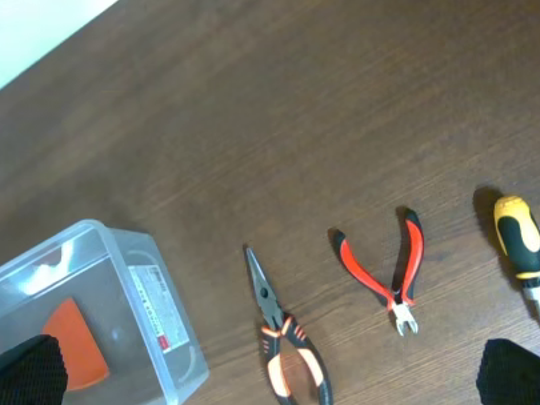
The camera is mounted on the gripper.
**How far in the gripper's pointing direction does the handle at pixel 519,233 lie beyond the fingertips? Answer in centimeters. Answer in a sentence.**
In the gripper's forward direction, the gap from the tips to the handle at pixel 519,233 measures 23.1 centimeters.

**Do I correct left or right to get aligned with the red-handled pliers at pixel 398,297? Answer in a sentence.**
Horizontally, the red-handled pliers at pixel 398,297 is offset from the gripper to the right.

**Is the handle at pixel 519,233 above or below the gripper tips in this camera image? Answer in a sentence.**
The handle at pixel 519,233 appears above the gripper tips in the camera image.

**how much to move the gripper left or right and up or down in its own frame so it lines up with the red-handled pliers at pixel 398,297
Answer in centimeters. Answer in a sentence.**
The in-plane displacement from the gripper axis to the red-handled pliers at pixel 398,297 amounts to 11.1 centimeters to the right and 16.7 centimeters down.

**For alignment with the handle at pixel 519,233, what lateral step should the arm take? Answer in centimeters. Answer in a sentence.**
The side offset from the fingertips to the handle at pixel 519,233 works out to 19.7 centimeters to the right.

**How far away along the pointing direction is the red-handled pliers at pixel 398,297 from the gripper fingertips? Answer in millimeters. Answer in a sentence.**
Projected onto the approach axis, the distance from the fingertips to the red-handled pliers at pixel 398,297 comes to 243 millimeters.

